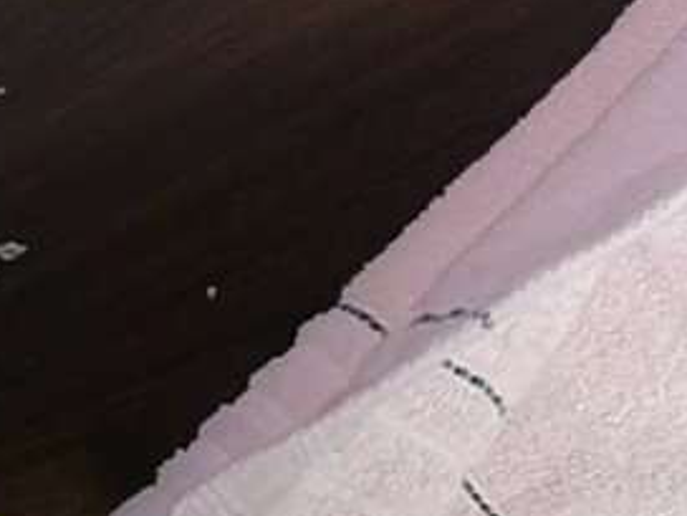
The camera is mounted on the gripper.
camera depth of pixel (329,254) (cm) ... 22.2
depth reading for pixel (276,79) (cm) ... 23.3
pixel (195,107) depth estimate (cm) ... 22.8
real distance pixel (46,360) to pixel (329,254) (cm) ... 7.8
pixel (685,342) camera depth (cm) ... 22.2
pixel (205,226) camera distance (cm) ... 22.0
